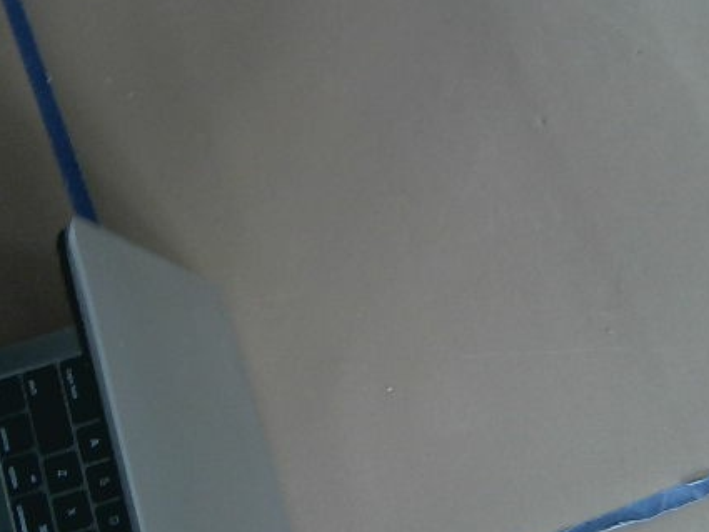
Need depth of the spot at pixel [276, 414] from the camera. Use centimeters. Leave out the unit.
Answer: 38.6
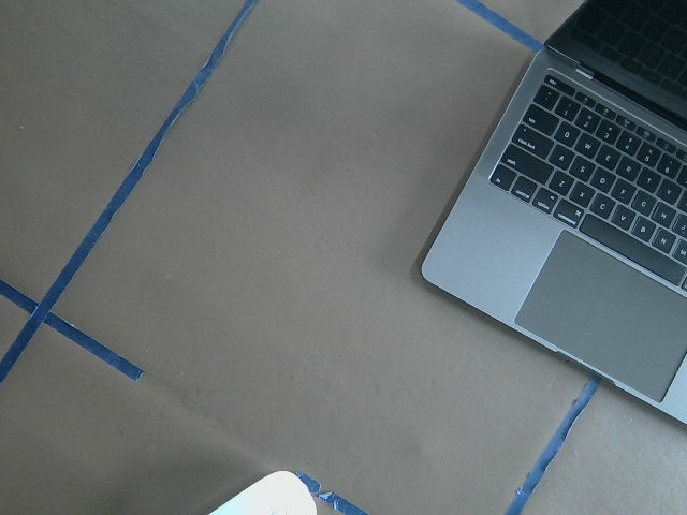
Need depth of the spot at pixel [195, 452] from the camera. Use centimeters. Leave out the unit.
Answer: 38.8
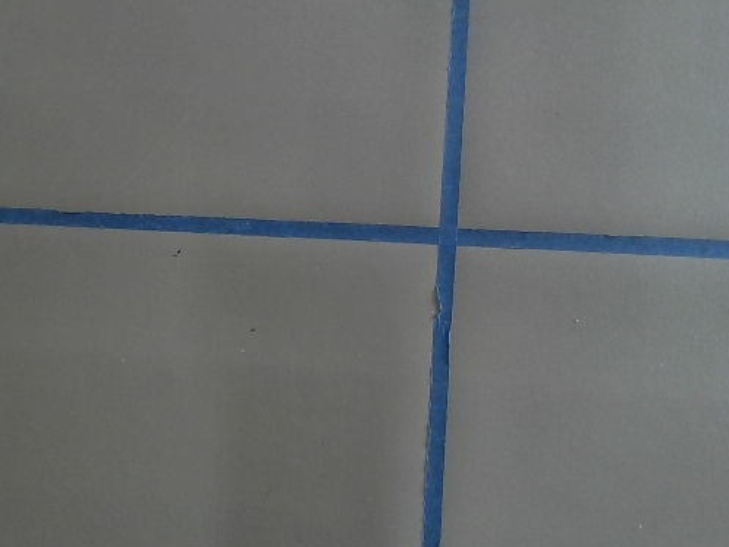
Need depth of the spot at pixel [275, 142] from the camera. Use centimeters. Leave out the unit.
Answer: 39.8
